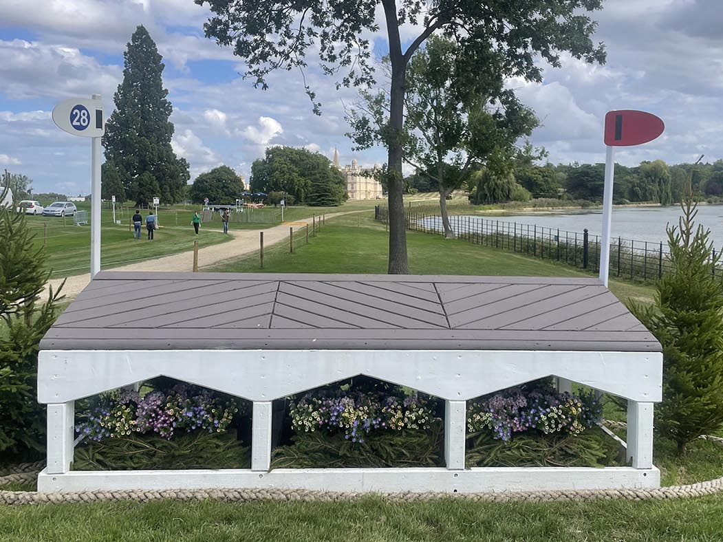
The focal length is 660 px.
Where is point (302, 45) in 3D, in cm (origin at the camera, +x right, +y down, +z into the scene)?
(-191, -730, 2140)

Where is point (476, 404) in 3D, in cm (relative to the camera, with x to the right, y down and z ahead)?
(86, 101, 492)

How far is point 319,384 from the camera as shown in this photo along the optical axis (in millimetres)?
4359

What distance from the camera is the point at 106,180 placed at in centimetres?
6290

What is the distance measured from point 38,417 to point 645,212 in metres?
78.2

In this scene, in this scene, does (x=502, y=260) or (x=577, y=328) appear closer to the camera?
(x=577, y=328)

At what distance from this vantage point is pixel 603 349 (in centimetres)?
446

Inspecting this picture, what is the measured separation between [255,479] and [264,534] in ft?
2.22

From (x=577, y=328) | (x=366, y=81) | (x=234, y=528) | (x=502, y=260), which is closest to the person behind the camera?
(x=234, y=528)

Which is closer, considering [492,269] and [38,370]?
[38,370]

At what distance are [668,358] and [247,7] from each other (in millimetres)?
18068

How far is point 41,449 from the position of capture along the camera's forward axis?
16.0ft

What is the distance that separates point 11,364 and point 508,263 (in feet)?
82.3

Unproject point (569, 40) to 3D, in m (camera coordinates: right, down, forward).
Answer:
(6.02, -6.68, 18.88)

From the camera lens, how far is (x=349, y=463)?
471 cm

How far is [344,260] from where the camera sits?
2535 cm

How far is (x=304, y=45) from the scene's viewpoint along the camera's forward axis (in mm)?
21430

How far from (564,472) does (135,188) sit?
211 ft

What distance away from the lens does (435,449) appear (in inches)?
188

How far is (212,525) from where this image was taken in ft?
13.0

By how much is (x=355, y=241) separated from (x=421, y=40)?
52.4 feet

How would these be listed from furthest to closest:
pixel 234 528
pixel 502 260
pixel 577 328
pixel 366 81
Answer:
1. pixel 502 260
2. pixel 366 81
3. pixel 577 328
4. pixel 234 528

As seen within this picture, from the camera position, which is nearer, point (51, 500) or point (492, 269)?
point (51, 500)
